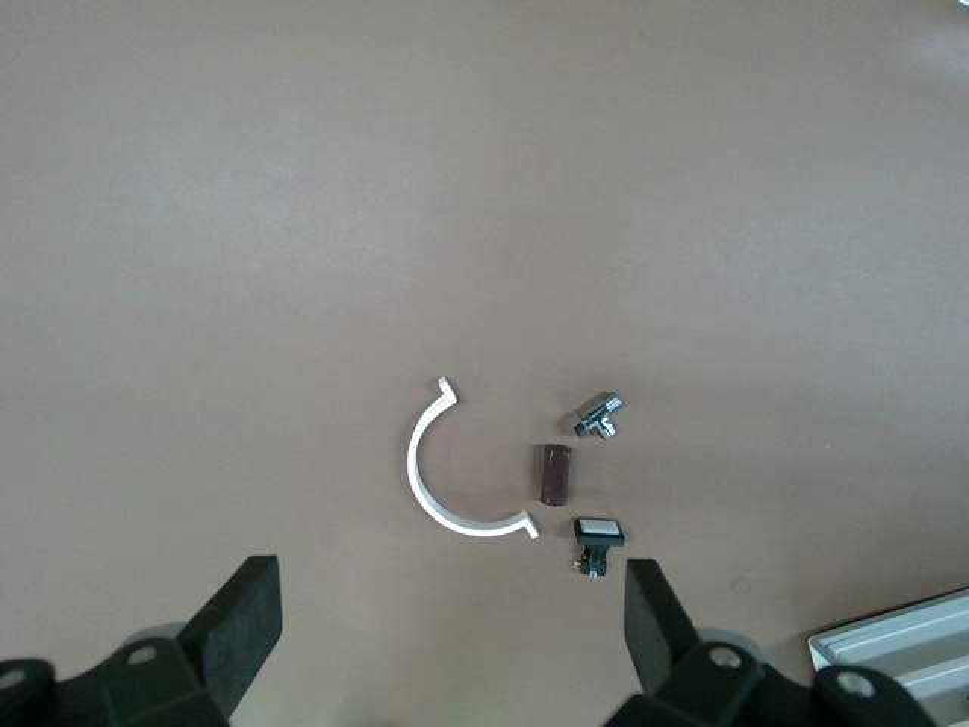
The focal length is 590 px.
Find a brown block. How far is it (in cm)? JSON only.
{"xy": [557, 471], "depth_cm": 62.3}
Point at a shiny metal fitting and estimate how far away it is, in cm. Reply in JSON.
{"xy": [603, 415], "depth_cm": 62.2}
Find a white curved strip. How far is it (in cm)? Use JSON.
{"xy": [432, 508], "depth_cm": 62.7}
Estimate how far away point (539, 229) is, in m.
0.608
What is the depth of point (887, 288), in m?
0.630
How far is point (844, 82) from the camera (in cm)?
59.6
